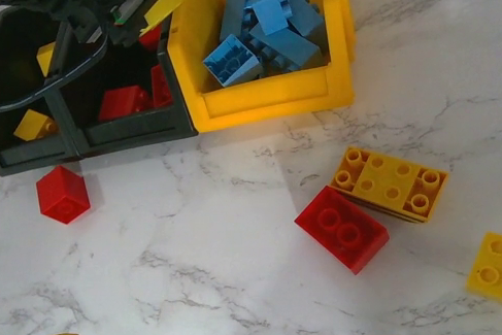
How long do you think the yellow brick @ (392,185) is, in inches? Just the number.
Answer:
2.5
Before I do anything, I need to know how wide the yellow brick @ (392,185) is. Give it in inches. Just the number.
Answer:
1.3
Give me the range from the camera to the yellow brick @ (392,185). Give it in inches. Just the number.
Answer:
9.6
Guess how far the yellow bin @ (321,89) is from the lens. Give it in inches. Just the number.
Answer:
10.8
